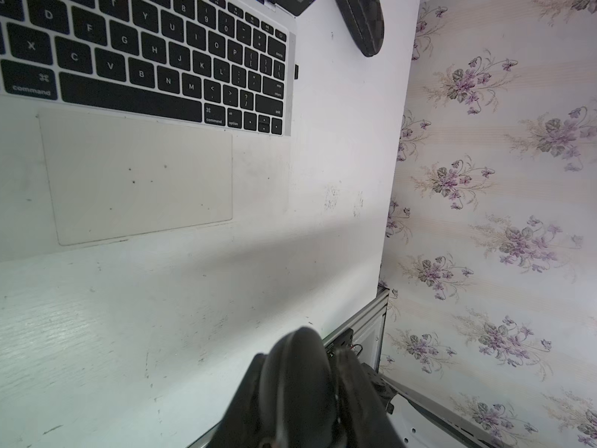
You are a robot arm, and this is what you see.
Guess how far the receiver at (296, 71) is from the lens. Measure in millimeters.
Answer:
307 mm
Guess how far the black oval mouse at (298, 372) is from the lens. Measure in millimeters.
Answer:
81 mm
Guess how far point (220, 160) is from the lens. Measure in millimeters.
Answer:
257 mm
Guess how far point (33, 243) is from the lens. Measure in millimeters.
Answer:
174 mm
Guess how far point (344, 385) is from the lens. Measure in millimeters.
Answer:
80 mm
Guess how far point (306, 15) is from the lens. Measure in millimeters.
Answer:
299 mm
